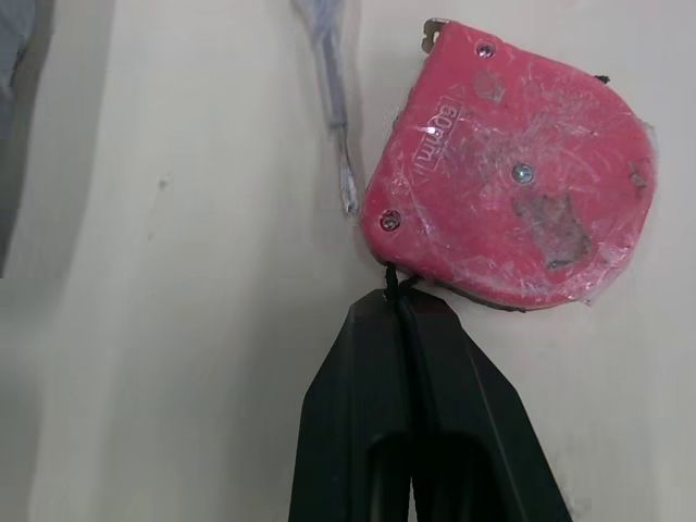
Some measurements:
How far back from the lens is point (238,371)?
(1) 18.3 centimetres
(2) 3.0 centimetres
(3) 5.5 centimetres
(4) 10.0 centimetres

4

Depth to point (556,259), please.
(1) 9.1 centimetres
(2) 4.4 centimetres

1

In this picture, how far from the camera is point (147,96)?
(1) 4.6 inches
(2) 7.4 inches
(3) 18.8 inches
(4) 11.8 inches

1

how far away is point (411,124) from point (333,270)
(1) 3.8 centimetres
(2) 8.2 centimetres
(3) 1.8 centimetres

1

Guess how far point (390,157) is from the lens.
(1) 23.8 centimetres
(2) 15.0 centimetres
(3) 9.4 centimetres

3

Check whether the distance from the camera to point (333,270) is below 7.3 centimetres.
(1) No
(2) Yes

1

